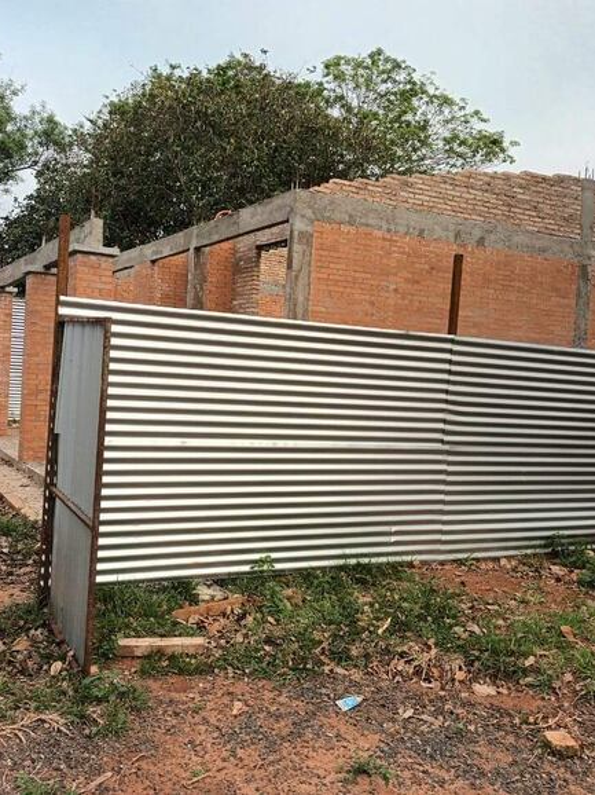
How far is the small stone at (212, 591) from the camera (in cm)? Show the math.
Edge pixels: (195, 592), (227, 591)
Physical size ≈ 21.3 cm
Apparent size = √((227 - 195)² + (592 - 591)²) = 32 px
Focal length ≈ 730 px
Distance from the camera = focal length × physical size / apparent size = 730 × 21.3 / 32 = 485.9 cm
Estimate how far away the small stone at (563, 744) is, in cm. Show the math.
Edge pixels: (545, 730), (578, 755)
Physical size ≈ 18.5 cm
Apparent size = √((578 - 545)² + (755 - 730)²) = 41 px
Distance from the camera = focal length × physical size / apparent size = 730 × 18.5 / 41 = 329.4 cm
